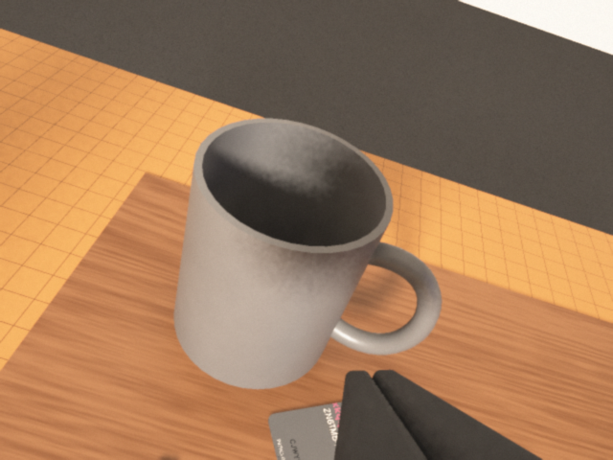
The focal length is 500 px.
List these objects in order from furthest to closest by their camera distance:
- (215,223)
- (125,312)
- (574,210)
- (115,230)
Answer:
(574,210) > (115,230) > (125,312) > (215,223)

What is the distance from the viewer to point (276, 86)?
237.8cm

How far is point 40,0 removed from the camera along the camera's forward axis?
2380 mm

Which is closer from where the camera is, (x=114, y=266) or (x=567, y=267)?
(x=114, y=266)

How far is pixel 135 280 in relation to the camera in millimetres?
255

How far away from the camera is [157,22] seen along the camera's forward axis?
8.294 feet

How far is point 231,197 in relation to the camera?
0.785 feet

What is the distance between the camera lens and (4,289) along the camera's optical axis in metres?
0.234

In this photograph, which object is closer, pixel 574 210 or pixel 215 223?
pixel 215 223

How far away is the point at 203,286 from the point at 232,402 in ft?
0.200

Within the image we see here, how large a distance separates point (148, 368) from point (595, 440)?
22.5cm

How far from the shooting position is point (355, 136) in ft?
7.367

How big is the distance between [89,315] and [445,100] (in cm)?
277.0

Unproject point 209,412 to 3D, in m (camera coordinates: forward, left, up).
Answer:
(0.217, 0.042, -0.078)

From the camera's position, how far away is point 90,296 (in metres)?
0.242

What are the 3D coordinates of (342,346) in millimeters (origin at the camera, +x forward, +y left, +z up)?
(259, -18, -60)

